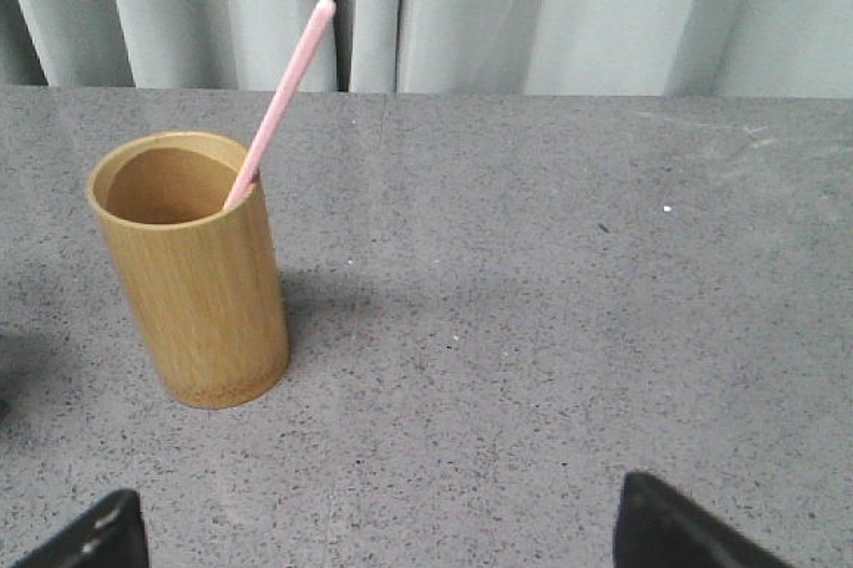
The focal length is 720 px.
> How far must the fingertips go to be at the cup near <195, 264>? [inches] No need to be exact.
9 inches
